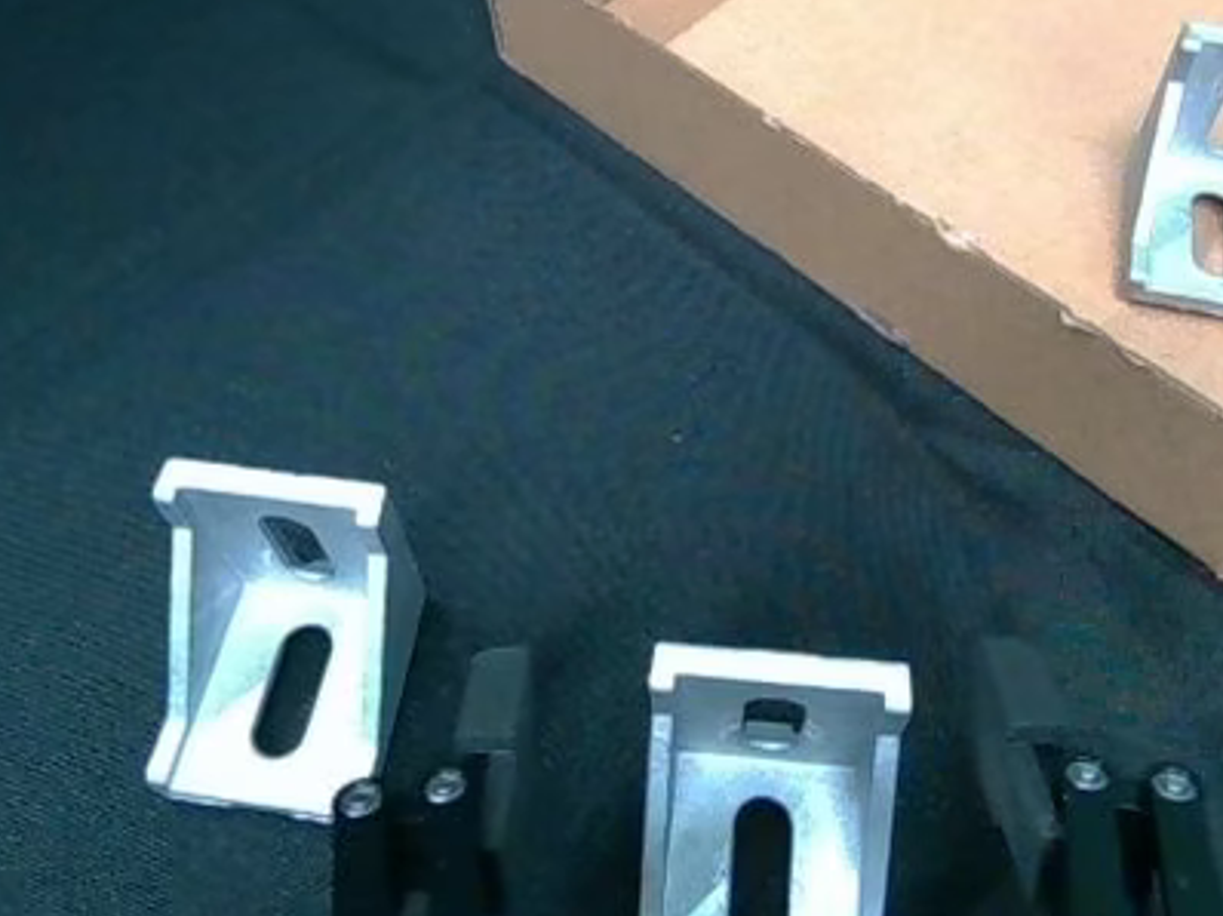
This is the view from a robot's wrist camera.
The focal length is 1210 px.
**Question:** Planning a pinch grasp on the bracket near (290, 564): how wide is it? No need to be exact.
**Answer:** Measured across, the bracket near (290, 564) comes to 37 mm.

